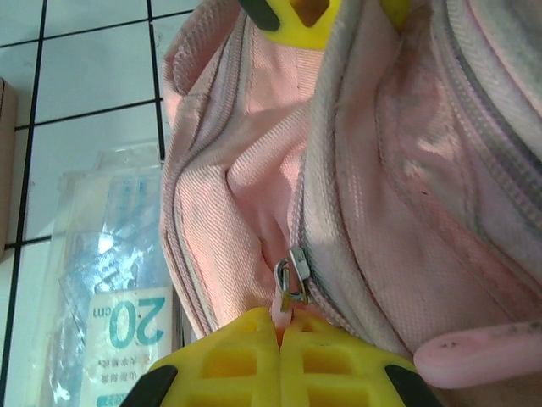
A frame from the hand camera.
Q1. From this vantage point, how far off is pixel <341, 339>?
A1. ~7.3 cm

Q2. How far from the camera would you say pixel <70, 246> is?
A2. ~21.1 cm

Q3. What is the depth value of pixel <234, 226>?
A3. ~9.4 cm

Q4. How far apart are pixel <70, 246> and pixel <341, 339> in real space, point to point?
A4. ~19.8 cm

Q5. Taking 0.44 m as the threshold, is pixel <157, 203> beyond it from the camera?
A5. no

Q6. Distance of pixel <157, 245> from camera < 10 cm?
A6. no

